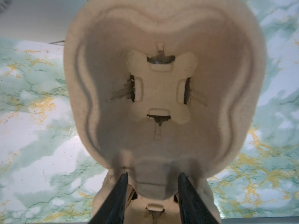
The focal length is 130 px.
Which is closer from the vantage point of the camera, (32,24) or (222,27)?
(222,27)

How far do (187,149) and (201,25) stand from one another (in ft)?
0.242

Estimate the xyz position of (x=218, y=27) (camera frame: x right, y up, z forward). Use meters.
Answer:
(0.033, 0.038, 0.059)

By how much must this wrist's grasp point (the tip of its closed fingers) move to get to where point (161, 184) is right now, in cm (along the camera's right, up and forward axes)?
(0.7, 0.0, -0.5)

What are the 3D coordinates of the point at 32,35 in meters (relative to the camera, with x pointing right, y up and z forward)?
(-0.126, 0.077, 0.135)

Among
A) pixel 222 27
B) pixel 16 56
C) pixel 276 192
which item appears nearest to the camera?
pixel 222 27

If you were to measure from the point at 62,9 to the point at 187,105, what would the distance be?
0.512 feet

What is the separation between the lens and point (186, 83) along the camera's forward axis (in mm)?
105

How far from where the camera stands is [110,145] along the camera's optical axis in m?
0.092

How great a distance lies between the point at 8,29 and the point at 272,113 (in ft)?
1.046

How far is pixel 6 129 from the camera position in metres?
0.163

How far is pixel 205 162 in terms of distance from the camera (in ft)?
0.276

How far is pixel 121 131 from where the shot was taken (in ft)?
0.336

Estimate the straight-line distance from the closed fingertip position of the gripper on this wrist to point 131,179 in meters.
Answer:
0.015

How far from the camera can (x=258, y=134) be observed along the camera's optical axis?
0.542ft

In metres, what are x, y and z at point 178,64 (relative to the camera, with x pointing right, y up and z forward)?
(0.023, 0.035, 0.097)

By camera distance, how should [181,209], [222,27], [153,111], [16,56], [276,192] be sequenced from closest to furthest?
[222,27] → [181,209] → [153,111] → [16,56] → [276,192]

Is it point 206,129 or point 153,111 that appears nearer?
point 206,129

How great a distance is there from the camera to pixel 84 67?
2.73 inches

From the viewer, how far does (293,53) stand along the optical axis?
13.9 centimetres

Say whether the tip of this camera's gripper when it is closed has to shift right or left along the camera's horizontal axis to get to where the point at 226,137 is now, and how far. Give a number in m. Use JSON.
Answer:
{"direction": "right", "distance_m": 0.044}

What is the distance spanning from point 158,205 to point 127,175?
0.279 ft

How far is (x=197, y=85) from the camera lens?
0.094m

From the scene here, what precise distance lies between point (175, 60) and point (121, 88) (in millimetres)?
47

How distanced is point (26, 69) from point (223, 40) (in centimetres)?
19.5

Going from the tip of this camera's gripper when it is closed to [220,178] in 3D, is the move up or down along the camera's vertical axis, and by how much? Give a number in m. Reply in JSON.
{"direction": "down", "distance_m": 0.043}

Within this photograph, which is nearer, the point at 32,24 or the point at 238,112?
the point at 238,112
